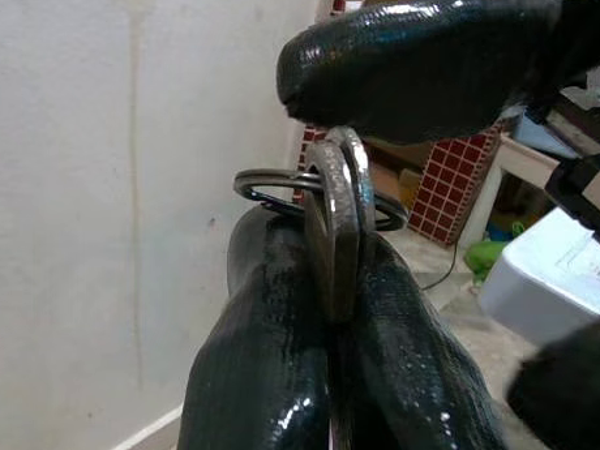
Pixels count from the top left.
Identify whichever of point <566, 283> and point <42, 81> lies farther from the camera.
point <42, 81>
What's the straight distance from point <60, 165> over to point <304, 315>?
approximately 0.556 m
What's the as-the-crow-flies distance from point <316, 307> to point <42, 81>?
approximately 0.515 m
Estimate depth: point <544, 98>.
approximately 0.130 m
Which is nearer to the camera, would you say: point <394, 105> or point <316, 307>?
point <316, 307>
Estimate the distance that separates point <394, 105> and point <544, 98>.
approximately 0.053 m
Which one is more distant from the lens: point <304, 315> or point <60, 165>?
point <60, 165>
